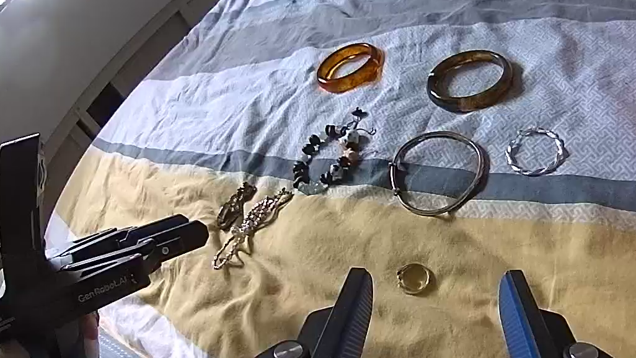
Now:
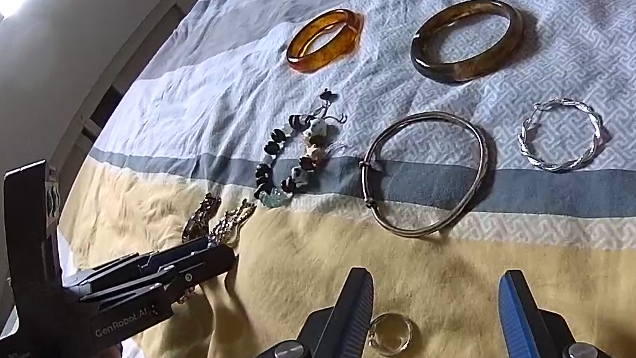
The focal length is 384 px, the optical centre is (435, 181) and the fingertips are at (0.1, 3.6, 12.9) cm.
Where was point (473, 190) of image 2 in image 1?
[472, 185]
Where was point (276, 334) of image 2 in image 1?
[322, 282]
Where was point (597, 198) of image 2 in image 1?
[557, 192]
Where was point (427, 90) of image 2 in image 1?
[439, 116]
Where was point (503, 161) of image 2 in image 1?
[494, 167]
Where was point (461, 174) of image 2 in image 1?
[464, 175]
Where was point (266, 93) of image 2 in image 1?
[298, 106]
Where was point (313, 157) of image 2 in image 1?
[349, 158]
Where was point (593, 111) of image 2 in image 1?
[558, 137]
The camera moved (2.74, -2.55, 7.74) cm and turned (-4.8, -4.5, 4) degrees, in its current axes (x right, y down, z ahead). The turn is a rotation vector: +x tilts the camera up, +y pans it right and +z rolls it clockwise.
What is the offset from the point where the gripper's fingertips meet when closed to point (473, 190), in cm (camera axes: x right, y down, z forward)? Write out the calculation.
In image 1: (472, 185)
Lens distortion: small
Corrected for the turn = (472, 185) rotated by (4.8, 4.5, -4) degrees = (502, 149)
Parallax in y = 149 - 190 = -41 px
Pixels from centre = 149 - 181 = -32 px
Depth = (focal length * move down - pixels from centre * move ahead) / parallax = (384 * (-2.55) - (-32) * 7.74) / (-41) = (-979.2 - (-247.68)) / (-41) = -731.52 / (-41) = 17.8 cm
Right of the camera = (x - centre x) * depth / focal length = (473 - 435) * 17.8 / 384 = 1.8 cm
Down from the camera = (y - centre y) * depth / focal length = (190 - 181) * 17.8 / 384 = 0.4 cm
From the fingertips = (right, down, depth) - fingertips = (1.8, 0.4, 17.8) - (0.1, 3.6, 12.9) = (1.7, -3.2, 4.9) cm
Would the fingertips close on that exact spot? no
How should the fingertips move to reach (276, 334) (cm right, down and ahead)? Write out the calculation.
In image 1: (322, 282)
Lens distortion: too large to triangulate
Estimated depth ≈ 17.0 cm
Right of the camera ≈ -8.0 cm
Down from the camera ≈ 7.7 cm
From the fingertips = (right, down, depth) - fingertips = (-8.0, 7.7, 17.0) - (0.1, 3.6, 12.9) = (-8.1, 4.1, 4.1) cm
Would the fingertips close on that exact spot? no
